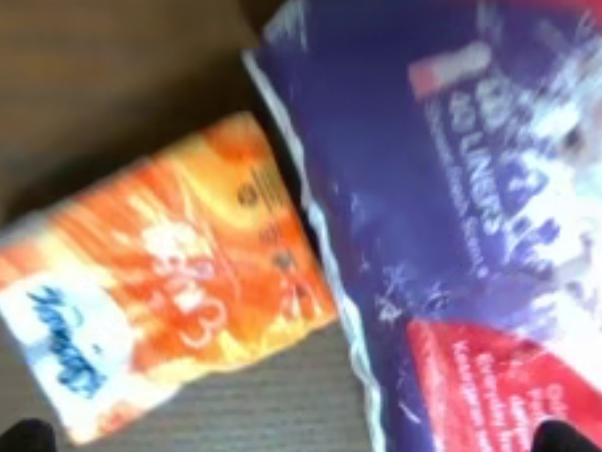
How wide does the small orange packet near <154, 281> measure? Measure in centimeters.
6.9 cm.
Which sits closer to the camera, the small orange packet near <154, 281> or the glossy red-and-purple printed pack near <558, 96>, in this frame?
The glossy red-and-purple printed pack.
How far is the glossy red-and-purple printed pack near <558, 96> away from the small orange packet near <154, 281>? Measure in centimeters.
9.7 cm.
